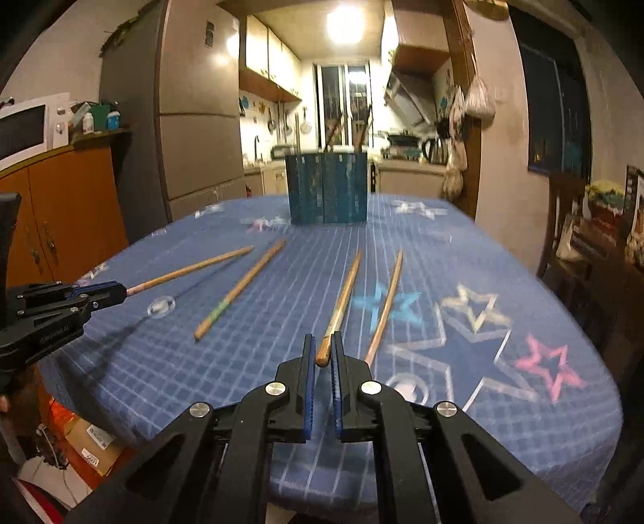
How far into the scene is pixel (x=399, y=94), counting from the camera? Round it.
1.9 metres
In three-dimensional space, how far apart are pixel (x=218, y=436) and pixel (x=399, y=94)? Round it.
2.8 metres
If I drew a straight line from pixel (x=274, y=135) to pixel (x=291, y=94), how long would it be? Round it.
0.7 metres
